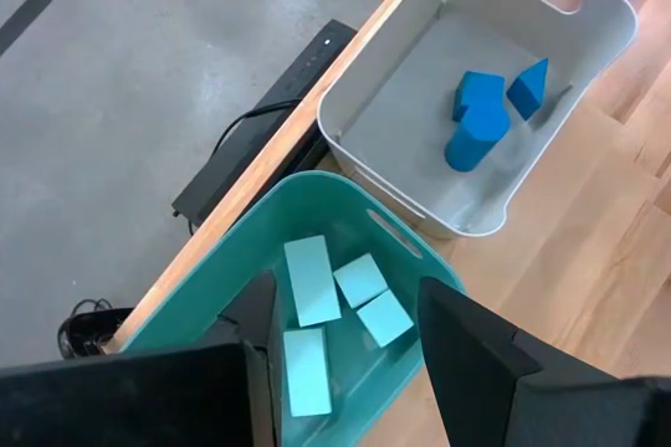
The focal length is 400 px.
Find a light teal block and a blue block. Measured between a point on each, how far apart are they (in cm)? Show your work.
Light teal block: pixel (314, 297), depth ≈ 28.0 cm
Blue block: pixel (528, 88), depth ≈ 30.0 cm
Gap in the image plane ≈ 22.0 cm
Depth gap = 30.0 - 28.0 = 2.0 cm
Distance = √(gap in the image plane² + depth gap²) = √(22.0² + 2.0²) = 22.1 cm
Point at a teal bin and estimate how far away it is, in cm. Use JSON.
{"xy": [314, 204], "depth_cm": 28.4}
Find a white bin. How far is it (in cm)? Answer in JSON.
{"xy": [387, 126], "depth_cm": 32.8}
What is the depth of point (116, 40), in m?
1.27
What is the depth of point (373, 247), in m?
0.31
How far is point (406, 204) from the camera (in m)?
0.27
